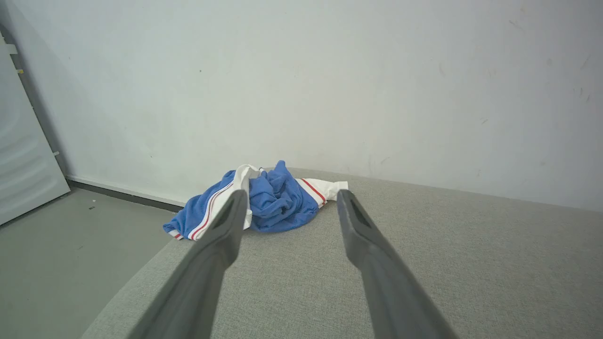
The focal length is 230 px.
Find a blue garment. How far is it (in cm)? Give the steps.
Pixel: (283, 206)
Edges: (259, 176), (292, 229)
Apparent size = √((292 − 259)² + (229 − 176)²) = 62 px
Physical size ≈ 9.6 cm
Depth = focal length × physical size ÷ apparent size = 230 × 9.6 ÷ 62 = 35.6 cm
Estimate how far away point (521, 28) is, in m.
0.444
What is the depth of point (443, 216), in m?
0.376
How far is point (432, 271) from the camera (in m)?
0.275
